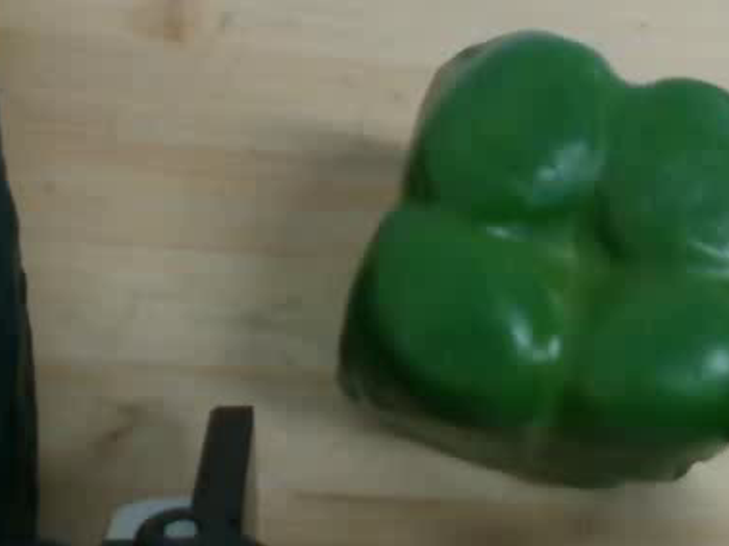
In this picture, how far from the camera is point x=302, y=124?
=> 256 mm
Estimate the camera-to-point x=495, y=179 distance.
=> 168 mm
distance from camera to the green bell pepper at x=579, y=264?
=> 171 mm
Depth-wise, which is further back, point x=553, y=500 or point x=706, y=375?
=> point x=553, y=500
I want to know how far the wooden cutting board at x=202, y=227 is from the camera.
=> 243 mm
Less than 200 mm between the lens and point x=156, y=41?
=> no
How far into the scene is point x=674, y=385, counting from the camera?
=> 164 mm
